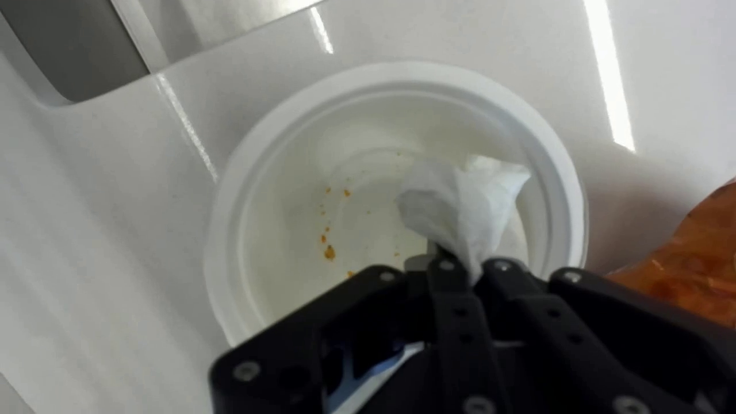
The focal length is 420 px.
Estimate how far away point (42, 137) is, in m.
0.194
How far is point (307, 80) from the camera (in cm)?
20.0
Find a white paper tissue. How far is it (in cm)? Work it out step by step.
Pixel: (456, 203)
Endpoints: (403, 182), (504, 228)
Size in pixels = √((504 - 403)² + (228 - 182)²) = 111 px
True size ≈ 3.8 cm
Depth = focal length · true size / size in pixels = 420 · 3.8 / 111 = 14.4 cm
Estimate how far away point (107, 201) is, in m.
0.205
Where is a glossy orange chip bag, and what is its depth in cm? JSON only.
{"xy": [686, 273], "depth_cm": 18.2}
